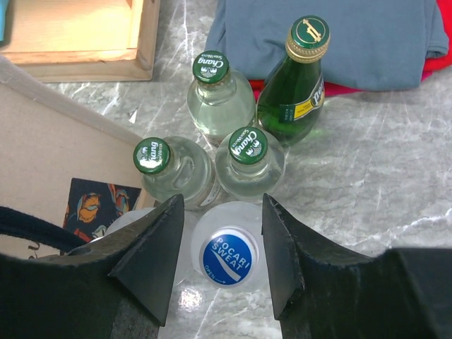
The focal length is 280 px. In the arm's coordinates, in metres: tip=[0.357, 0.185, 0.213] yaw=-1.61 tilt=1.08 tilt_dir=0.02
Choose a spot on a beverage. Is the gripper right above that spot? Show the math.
Beverage: pixel (220, 97)
Where the gripper would land: (246, 216)
Gap right in the image ≈ -0.012 m
Gap up in the image ≈ 0.090 m
Image right, in the arm's axes = (cos(yaw), sin(yaw)) = (cos(-1.61), sin(-1.61)) = (-0.039, -0.999)
Image up, in the arm's axes = (-sin(yaw), cos(yaw)) = (0.999, -0.039)
Move = gap right · image right + gap up · image up = -0.012 · (-0.039, -0.999) + 0.090 · (0.999, -0.039) = (0.090, 0.008) m
New position = tip + move = (0.357, 0.185) + (0.090, 0.008) = (0.447, 0.193) m
Distance to move = √(0.090² + 0.008²) = 0.090 m
Lined up (within 0.02 m)? 0.090 ≥ 0.02, so no
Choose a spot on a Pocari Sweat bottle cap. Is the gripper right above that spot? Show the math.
Pocari Sweat bottle cap: pixel (228, 254)
Where the gripper would land: (246, 216)
Gap right in the image ≈ 0.004 m
Gap up in the image ≈ -0.027 m
Image right, in the arm's axes = (cos(yaw), sin(yaw)) = (cos(-1.61), sin(-1.61)) = (-0.039, -0.999)
Image up, in the arm's axes = (-sin(yaw), cos(yaw)) = (0.999, -0.039)
Move = gap right · image right + gap up · image up = 0.004 · (-0.039, -0.999) + (-0.027) · (0.999, -0.039) = (-0.027, -0.003) m
New position = tip + move = (0.357, 0.185) + (-0.027, -0.003) = (0.330, 0.182) m
Distance to move = √((-0.027)² + (-0.003)²) = 0.027 m
Lined up (within 0.02 m)? 0.027 ≥ 0.02, so no
